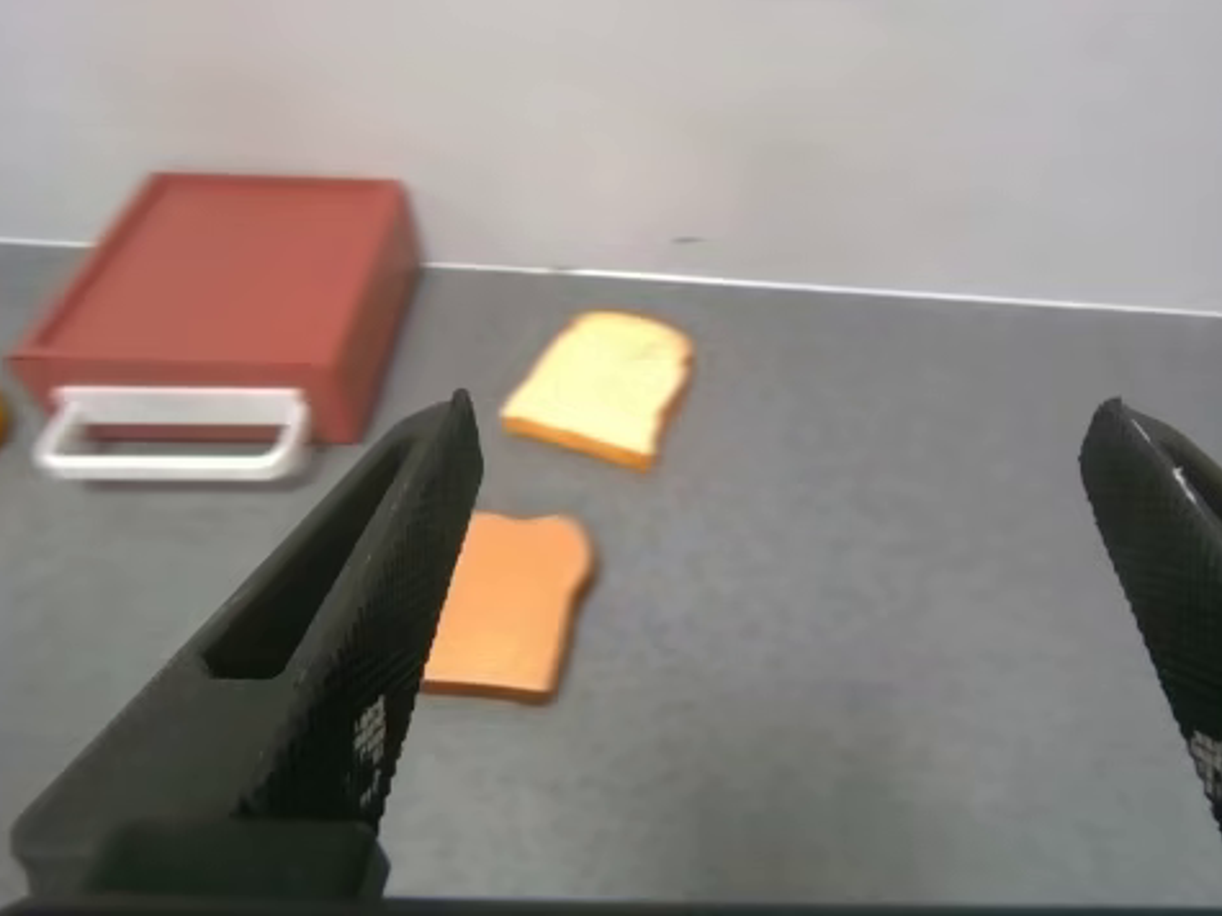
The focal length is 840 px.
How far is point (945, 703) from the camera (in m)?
0.478
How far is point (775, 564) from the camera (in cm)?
53.2
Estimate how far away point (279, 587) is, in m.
0.086
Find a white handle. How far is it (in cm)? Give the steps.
Position in the image: (91, 402)
Opposite edges: (42, 433), (307, 433)
Apparent size = 307 - 42 = 265 px
True size ≈ 16.0 cm
Distance from the camera = focal length * true size / apparent size = 840 * 16.0 / 265 = 50.7 cm
